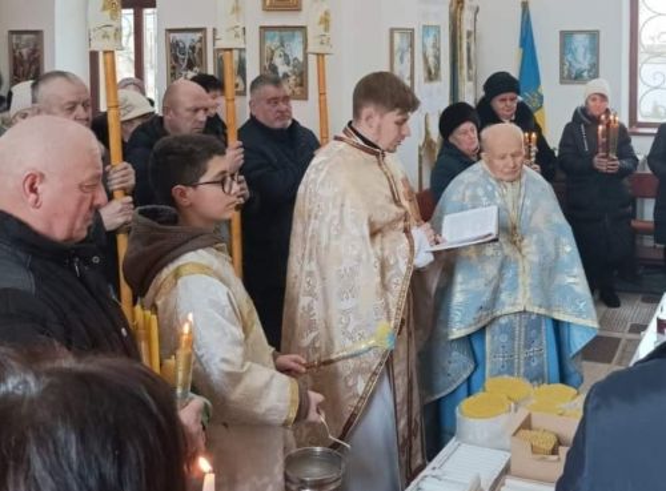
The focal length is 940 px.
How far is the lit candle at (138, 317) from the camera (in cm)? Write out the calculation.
Endpoints: (138, 303), (138, 330)
True size ~ 6.3 cm
Apparent size = 330 - 303 = 27 px
Distance = focal length * true size / apparent size = 940 * 6.3 / 27 = 219.3 cm
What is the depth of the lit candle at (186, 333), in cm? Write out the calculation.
Endpoints: (188, 313), (188, 348)
True size ~ 6.6 cm
Apparent size = 348 - 313 = 35 px
Distance = focal length * true size / apparent size = 940 * 6.6 / 35 = 177.3 cm
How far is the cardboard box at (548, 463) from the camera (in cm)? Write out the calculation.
Endpoints: (549, 414), (535, 481)
True size ~ 16.4 cm
Apparent size = sqrt((549 - 535)**2 + (481 - 414)**2) = 68 px
Distance = focal length * true size / apparent size = 940 * 16.4 / 68 = 226.7 cm
